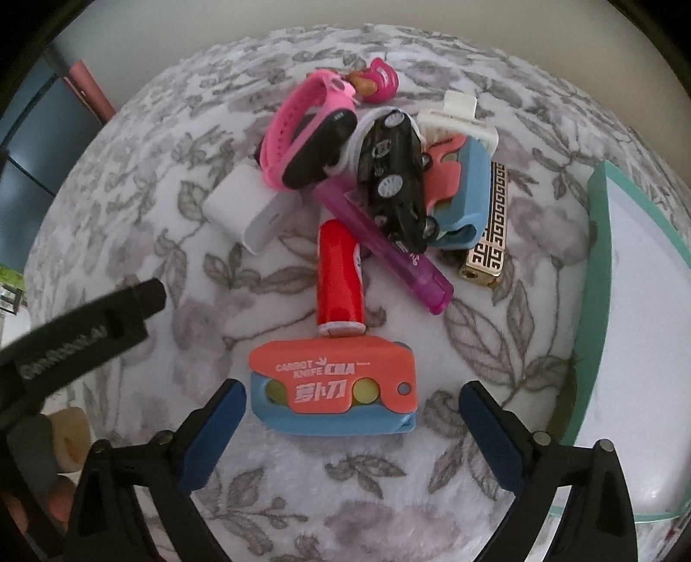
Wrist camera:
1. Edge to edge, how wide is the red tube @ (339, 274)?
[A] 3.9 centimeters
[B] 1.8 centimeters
[B]
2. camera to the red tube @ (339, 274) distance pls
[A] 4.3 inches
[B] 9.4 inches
[A]
